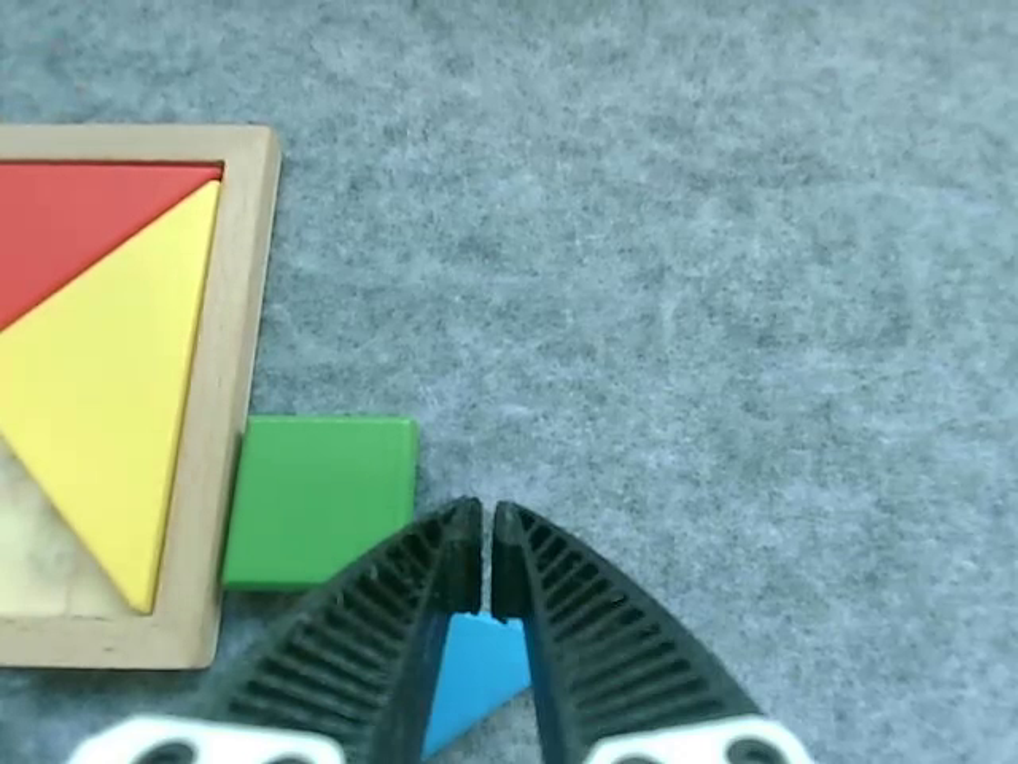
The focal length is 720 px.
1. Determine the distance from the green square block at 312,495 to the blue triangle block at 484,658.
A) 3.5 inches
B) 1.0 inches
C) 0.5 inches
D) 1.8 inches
D
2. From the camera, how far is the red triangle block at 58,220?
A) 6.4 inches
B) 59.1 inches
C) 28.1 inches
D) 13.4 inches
A
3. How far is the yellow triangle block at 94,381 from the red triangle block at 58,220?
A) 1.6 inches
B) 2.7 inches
A
